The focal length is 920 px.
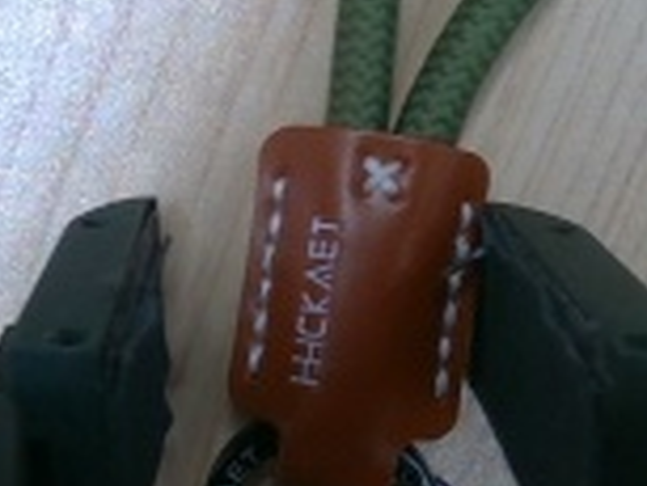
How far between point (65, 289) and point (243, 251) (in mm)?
34

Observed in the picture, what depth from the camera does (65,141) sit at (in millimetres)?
108

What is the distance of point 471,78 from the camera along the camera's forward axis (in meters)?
0.107

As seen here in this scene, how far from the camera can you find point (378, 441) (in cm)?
10.2

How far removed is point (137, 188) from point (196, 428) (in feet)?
0.099

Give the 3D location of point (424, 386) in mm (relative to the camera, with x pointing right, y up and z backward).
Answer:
(11, -16, -103)

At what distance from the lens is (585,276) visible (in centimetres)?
8.3

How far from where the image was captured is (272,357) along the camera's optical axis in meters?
0.101

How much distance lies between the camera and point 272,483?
0.111 meters

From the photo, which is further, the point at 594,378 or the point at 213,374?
the point at 213,374

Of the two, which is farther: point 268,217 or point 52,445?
point 268,217

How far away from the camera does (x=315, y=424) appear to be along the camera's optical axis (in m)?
0.101

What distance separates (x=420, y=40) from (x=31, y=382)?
2.55 inches

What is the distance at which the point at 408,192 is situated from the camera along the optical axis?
0.330ft

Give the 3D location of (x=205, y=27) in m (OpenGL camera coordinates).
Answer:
(-0.014, 0.025, -0.110)

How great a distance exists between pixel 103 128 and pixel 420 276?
1.62 inches

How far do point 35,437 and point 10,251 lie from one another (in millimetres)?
41

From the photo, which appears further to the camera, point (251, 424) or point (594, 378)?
point (251, 424)

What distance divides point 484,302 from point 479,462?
0.079 feet

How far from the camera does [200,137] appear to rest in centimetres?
11.0

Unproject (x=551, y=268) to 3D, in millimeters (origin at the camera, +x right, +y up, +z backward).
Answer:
(20, -2, -84)
